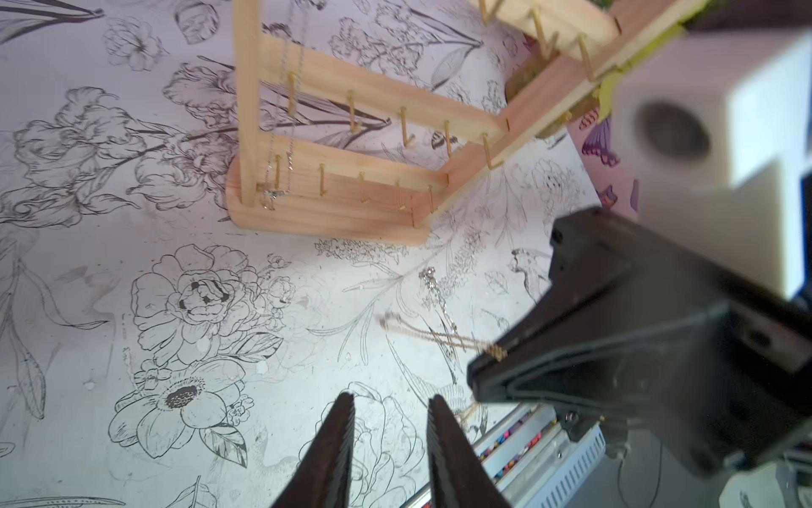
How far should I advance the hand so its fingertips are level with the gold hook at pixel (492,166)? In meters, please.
Approx. 0.209m.

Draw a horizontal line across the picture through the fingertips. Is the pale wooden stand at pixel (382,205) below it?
No.

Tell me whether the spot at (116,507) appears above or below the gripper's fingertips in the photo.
Below.

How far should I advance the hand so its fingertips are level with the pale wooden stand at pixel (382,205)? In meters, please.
Approx. 0.297m.

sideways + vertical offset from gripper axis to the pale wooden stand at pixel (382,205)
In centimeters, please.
Left: 1.4cm, then down: 3.3cm.

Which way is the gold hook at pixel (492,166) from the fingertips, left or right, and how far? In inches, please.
Right: 3.7in.

